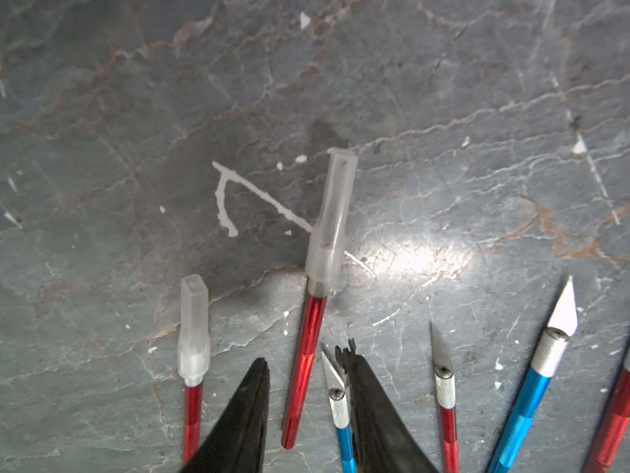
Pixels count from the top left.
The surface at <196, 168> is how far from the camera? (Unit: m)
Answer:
0.085 metres from the camera.
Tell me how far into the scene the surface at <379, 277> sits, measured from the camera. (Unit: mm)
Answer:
Its depth is about 104 millimetres.
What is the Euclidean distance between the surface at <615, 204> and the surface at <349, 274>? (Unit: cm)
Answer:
That's roughly 9.5 centimetres.
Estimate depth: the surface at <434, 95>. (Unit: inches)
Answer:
Depth: 3.0 inches.
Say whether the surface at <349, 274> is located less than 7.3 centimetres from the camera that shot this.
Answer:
no
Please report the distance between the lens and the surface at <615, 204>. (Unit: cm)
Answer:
Around 9.4 centimetres.
